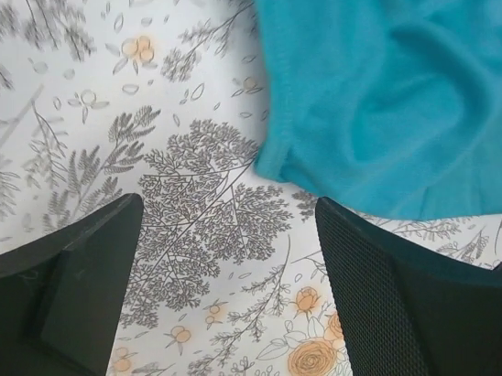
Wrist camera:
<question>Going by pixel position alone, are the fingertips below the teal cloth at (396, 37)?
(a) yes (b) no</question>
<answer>a</answer>
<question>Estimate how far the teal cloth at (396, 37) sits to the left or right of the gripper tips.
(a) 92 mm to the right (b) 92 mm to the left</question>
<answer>a</answer>
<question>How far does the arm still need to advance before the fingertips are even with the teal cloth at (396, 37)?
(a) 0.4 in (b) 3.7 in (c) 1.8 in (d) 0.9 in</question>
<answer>b</answer>
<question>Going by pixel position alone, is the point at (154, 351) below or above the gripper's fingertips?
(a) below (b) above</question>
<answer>a</answer>
